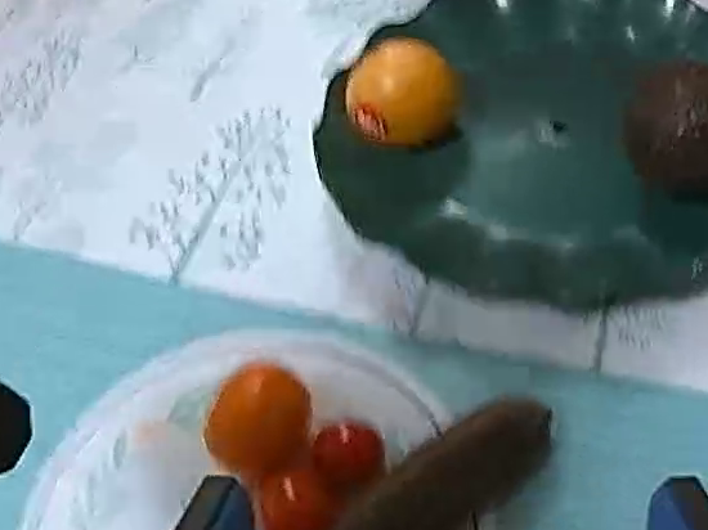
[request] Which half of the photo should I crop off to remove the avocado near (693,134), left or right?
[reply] Right.
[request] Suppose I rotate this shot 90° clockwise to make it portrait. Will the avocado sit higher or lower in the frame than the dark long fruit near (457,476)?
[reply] Lower.
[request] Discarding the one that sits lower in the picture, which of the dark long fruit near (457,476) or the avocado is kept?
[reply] The avocado.
